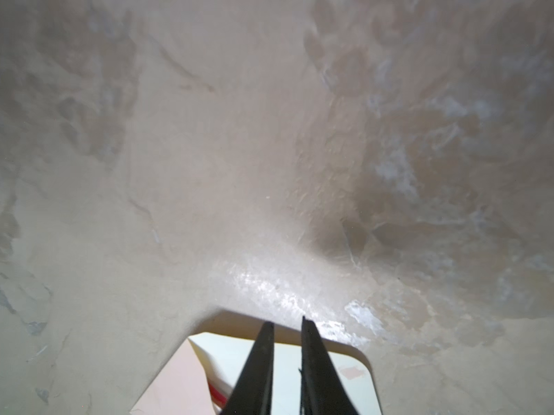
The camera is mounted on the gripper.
From the lens, point (317,97) is about 0.105 m away.
The actual distance between point (232,240) and point (43,95) is close to 0.144 m.
Seen from the camera, of point (229,116) and point (435,149) the further one is point (229,116).
The segment joining point (306,70) and point (317,97) has a length of 0.012 m.
The distance from the camera to point (306,70) is 0.104 m.
